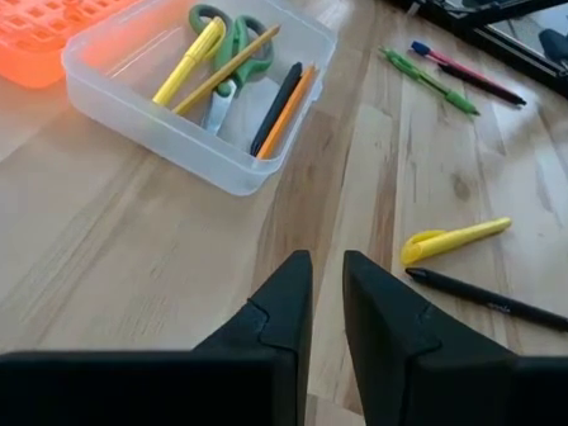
Pushing the orange tray at (3, 14) leftward: does that bring it nearer the image centre? Answer: No.
Which sideways error, right or left from the camera's view, does the gripper have when the green-handled scissors is the reference? Answer: Right.
Which of left or right would make the claim 'the green-handled scissors isn't on the gripper's ___' the truth, judging by the camera view? Answer: Right.
